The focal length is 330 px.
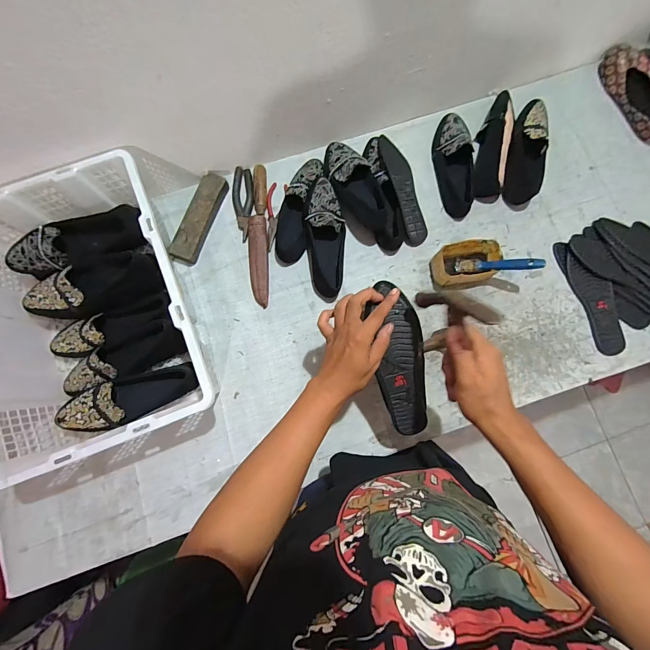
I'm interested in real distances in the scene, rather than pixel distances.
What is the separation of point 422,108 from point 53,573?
121.7 cm

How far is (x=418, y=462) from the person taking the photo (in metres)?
0.530

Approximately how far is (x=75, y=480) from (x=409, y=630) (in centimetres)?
70.7

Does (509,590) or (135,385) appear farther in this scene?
(135,385)

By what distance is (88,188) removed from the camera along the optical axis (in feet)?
2.023

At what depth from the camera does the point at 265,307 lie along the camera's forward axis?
706 mm

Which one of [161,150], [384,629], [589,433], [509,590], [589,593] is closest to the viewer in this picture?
[384,629]

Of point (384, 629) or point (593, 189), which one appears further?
point (593, 189)

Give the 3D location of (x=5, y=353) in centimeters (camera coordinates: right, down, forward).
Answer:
(-56.4, 5.0, 58.5)

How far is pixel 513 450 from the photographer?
368mm

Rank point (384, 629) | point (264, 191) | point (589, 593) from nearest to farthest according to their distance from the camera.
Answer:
1. point (384, 629)
2. point (589, 593)
3. point (264, 191)

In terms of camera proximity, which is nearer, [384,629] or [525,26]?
[384,629]

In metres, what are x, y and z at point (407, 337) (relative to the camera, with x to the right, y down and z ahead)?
(0.126, 0.020, 0.503)

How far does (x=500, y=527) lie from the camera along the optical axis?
1.067ft

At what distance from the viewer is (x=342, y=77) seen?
63.2 centimetres

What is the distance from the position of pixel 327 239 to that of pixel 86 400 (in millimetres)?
543

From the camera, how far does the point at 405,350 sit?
0.505 metres

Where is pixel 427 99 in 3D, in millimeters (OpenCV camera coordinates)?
(231, -507, 746)

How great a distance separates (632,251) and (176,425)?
1.024 metres

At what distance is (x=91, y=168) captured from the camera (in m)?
0.598

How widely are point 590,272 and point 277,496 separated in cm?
77.6

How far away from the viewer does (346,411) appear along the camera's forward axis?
2.201 ft

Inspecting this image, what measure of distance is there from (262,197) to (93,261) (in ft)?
1.209
